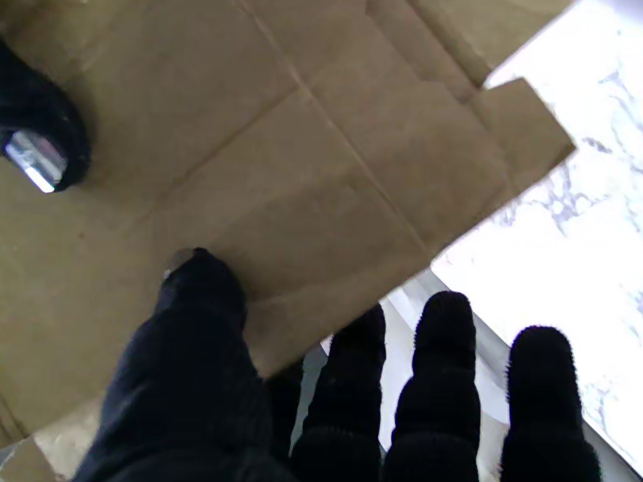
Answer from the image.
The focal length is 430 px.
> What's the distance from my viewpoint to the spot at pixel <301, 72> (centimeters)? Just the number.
11.8
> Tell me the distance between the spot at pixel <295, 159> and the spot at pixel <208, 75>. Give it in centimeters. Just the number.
3.7
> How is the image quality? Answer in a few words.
Slightly blurry, with bright highlights at right
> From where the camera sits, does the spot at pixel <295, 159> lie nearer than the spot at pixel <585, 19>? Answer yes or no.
Yes.
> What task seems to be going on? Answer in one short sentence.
A dark gripper or gloved hand seems to be handling creased brown paper.
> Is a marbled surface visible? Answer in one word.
Yes
